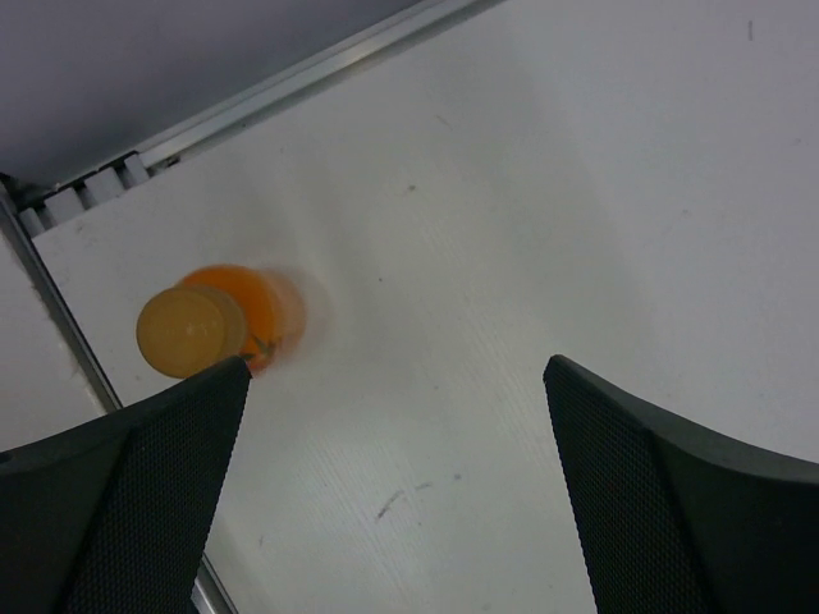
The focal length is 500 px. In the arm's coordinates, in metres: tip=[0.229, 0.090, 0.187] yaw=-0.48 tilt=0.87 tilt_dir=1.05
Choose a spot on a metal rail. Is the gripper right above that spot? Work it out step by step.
Metal rail: pixel (77, 333)
Going straight down, the gripper lands at: (388, 356)
Offset right in the image ≈ -0.199 m
Offset up in the image ≈ 0.015 m
Image right, in the arm's axes = (cos(yaw), sin(yaw)) = (cos(-0.48), sin(-0.48)) = (0.887, -0.462)
Image up, in the arm's axes = (-sin(yaw), cos(yaw)) = (0.462, 0.887)
Move = offset right × image right + offset up × image up = -0.199 × (0.887, -0.462) + 0.015 × (0.462, 0.887) = (-0.170, 0.105) m
Target = tip + move = (0.229, 0.090) + (-0.170, 0.105) = (0.059, 0.195) m
Distance to move = √((-0.170)² + 0.105²) = 0.200 m
Lined up (within 0.02 m)? 0.200 ≥ 0.02, so no
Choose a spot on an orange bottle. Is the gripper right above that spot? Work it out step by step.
Orange bottle: pixel (211, 322)
Going straight down, the gripper lands at: (388, 356)
Offset right in the image ≈ -0.073 m
Offset up in the image ≈ 0.021 m
Image right, in the arm's axes = (cos(yaw), sin(yaw)) = (cos(-0.48), sin(-0.48)) = (0.887, -0.462)
Image up, in the arm's axes = (-sin(yaw), cos(yaw)) = (0.462, 0.887)
Move = offset right × image right + offset up × image up = -0.073 × (0.887, -0.462) + 0.021 × (0.462, 0.887) = (-0.055, 0.052) m
Target = tip + move = (0.229, 0.090) + (-0.055, 0.052) = (0.174, 0.142) m
Distance to move = √((-0.055)² + 0.052²) = 0.076 m
Lined up (within 0.02 m)? 0.076 ≥ 0.02, so no
